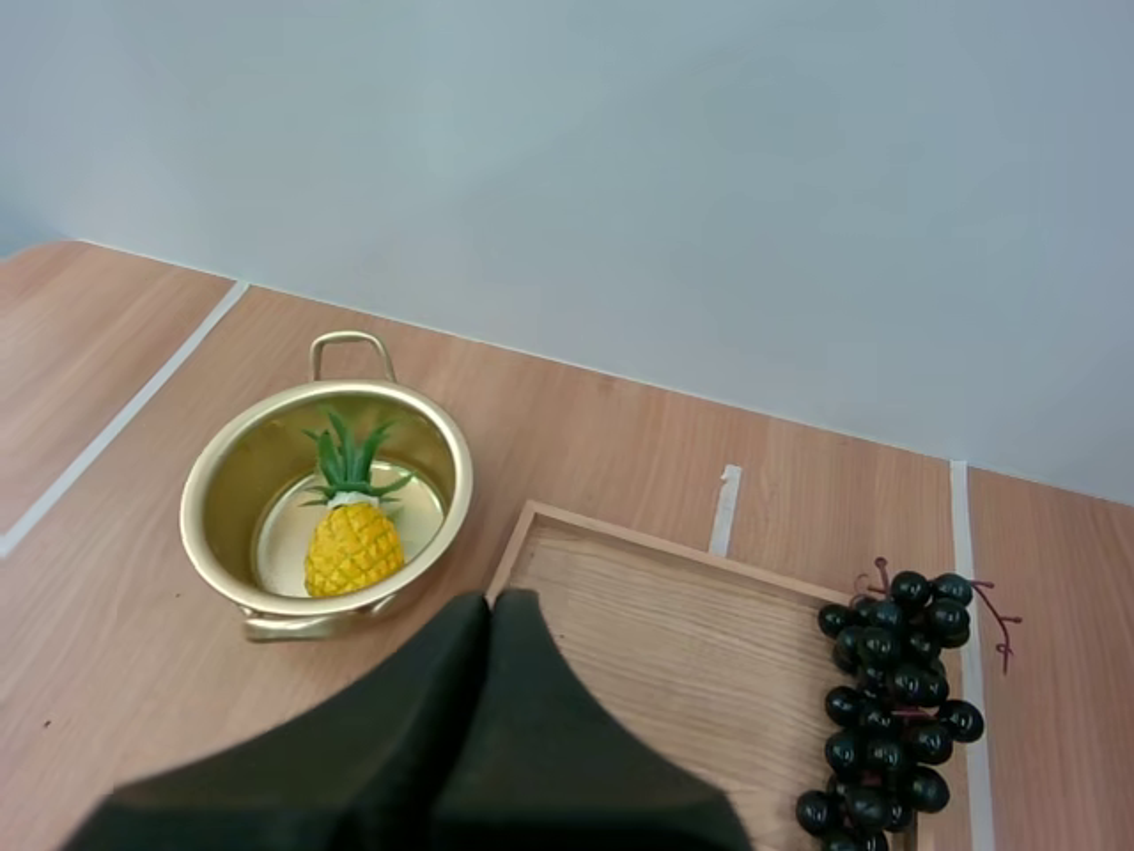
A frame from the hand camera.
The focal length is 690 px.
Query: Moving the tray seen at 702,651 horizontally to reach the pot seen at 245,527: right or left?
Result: Left
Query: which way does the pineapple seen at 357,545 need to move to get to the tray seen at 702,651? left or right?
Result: Right
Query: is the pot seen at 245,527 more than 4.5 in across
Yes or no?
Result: Yes
